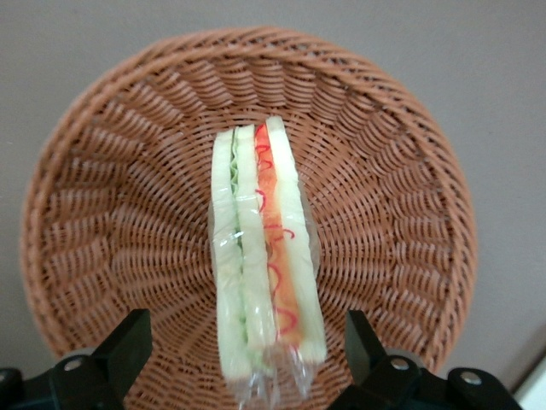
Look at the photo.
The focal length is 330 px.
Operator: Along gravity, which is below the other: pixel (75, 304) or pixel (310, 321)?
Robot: Pixel (75, 304).
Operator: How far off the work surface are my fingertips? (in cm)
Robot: 10cm.
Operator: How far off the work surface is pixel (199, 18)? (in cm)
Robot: 0cm.
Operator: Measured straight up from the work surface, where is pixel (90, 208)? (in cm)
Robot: 3cm.
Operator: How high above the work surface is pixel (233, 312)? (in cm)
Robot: 12cm.
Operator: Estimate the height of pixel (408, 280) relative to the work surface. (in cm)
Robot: 3cm.
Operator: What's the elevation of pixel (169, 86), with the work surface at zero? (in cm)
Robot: 4cm.
